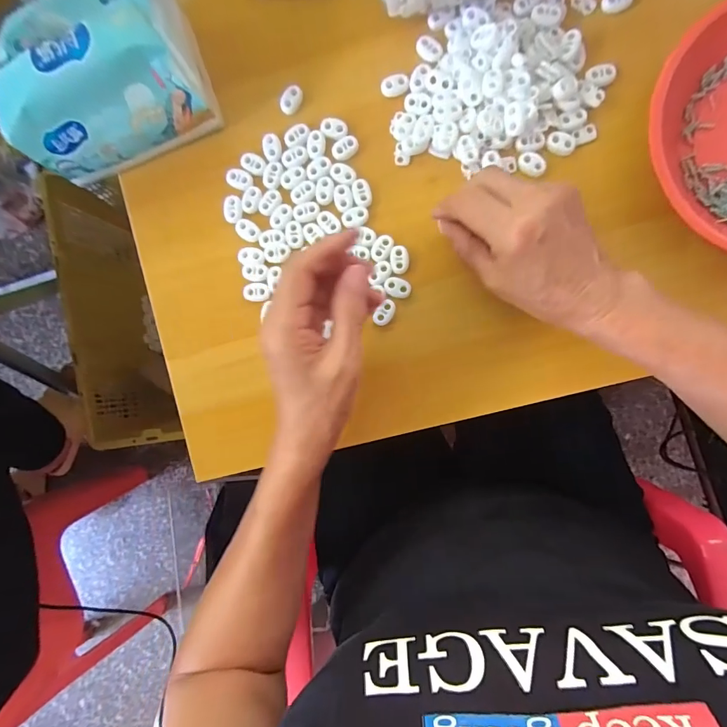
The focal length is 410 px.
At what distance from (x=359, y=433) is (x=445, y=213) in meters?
0.185

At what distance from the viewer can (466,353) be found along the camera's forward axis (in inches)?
13.86

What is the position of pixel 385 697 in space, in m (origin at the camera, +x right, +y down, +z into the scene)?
(0.010, 0.153, 0.173)

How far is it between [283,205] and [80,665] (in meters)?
0.866

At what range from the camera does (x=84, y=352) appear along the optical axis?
0.689 meters

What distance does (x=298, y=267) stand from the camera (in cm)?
24.6

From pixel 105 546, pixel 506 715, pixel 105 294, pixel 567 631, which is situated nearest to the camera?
pixel 506 715

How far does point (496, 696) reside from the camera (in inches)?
6.62

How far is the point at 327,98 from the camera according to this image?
358 millimetres

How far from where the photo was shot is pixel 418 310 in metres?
0.348

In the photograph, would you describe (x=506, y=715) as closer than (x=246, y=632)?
Yes

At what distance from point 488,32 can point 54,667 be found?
0.976 m

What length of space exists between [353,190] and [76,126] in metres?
0.211

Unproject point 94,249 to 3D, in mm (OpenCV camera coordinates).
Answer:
(-487, -201, 749)

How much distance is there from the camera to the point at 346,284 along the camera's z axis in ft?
0.839

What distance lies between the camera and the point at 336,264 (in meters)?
0.262

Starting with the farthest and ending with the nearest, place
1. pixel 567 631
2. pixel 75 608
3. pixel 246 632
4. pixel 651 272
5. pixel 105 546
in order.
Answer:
pixel 105 546
pixel 75 608
pixel 651 272
pixel 246 632
pixel 567 631

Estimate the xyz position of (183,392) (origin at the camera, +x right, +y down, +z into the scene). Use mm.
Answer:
(-163, 28, 363)

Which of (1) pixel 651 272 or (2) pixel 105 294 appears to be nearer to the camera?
(1) pixel 651 272

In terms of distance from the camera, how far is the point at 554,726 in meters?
0.156

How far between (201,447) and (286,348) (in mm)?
178

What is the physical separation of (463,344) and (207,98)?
0.930 feet
